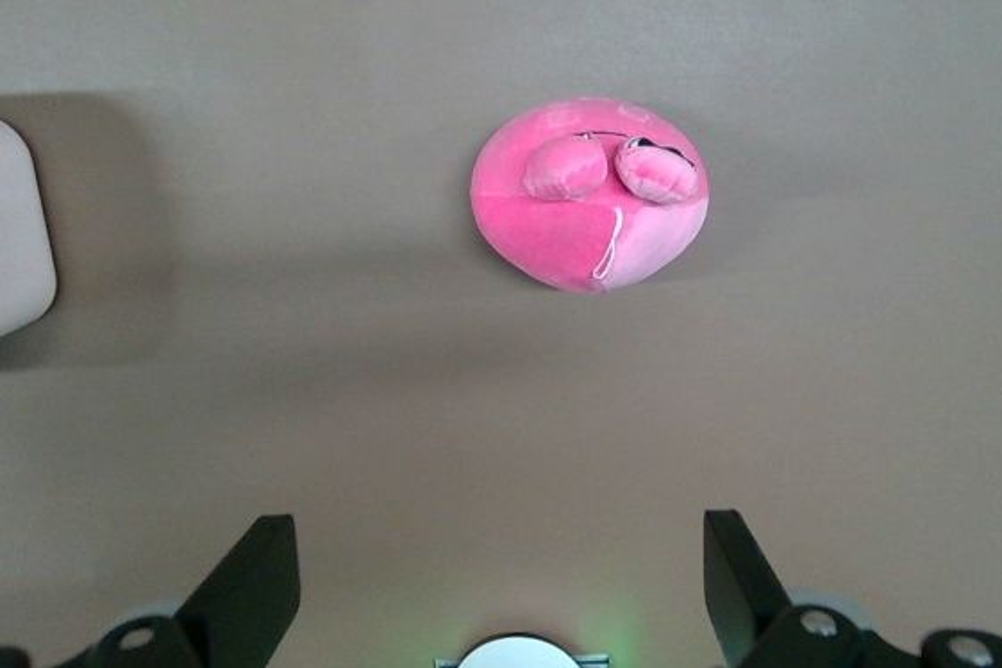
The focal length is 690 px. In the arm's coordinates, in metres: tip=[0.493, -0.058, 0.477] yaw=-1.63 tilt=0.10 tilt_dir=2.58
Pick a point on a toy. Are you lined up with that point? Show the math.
Toy: pixel (588, 186)
Where the gripper would land: (550, 256)
Offset right in the image ≈ 0.028 m
Offset up in the image ≈ 0.058 m
Image right, in the arm's axes = (cos(yaw), sin(yaw)) = (cos(-1.63), sin(-1.63)) = (-0.059, -0.998)
Image up, in the arm's axes = (-sin(yaw), cos(yaw)) = (0.998, -0.059)
Move = offset right · image right + offset up · image up = 0.028 · (-0.059, -0.998) + 0.058 · (0.998, -0.059) = (0.056, -0.031) m
New position = tip + move = (0.493, -0.058) + (0.056, -0.031) = (0.549, -0.089) m
Length of the move = √(0.056² + (-0.031)²) = 0.064 m
Lined up (within 0.02 m)? 0.064 ≥ 0.02, so no
